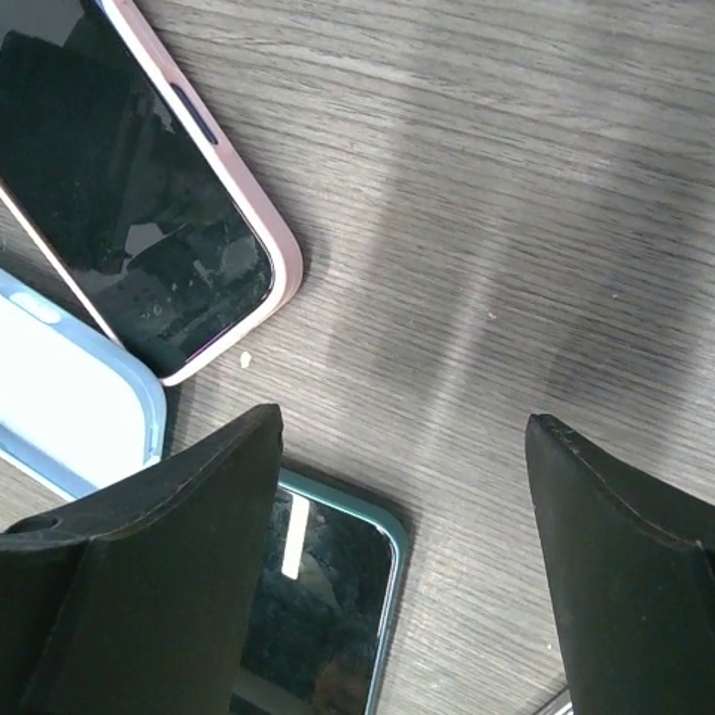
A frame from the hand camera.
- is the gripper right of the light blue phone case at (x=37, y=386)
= Yes.
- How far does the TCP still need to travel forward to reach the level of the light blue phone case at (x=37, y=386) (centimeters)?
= 5.3
